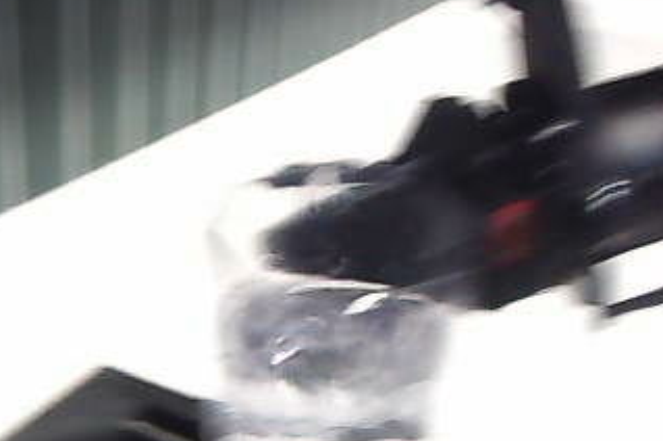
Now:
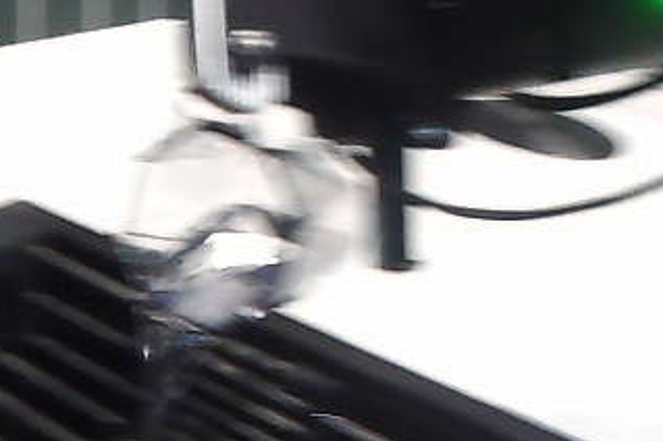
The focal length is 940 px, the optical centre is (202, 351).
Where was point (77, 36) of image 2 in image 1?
[111, 166]
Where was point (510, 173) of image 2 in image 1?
hidden
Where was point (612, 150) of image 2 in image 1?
hidden
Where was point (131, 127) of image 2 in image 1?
[175, 252]
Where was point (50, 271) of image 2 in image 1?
out of view
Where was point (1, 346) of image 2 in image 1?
out of view
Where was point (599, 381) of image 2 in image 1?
out of view
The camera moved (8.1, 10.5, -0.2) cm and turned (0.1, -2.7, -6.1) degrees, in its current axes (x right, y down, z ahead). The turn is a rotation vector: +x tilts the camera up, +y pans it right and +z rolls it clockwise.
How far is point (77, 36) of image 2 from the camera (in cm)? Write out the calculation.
In image 1: (111, 166)
Lens distortion: small
Corrected for the turn = (111, 166) rotated by (-0.1, 2.7, 6.1) degrees = (175, 162)
Parallax in y = 162 - 36 = 126 px
Pixels from centre = 162 - 351 = -189 px
Depth = (focal length * move down - pixels from centre * move ahead) / parallax = (940 * 10.5 - (-189) * (-0.2)) / 126 = (9870 - 37.8) / 126 = 9832.2 / 126 = 78.0 cm
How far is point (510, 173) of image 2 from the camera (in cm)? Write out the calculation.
In image 1: hidden, so can't triangulate
Estimated depth ~ 79.6 cm
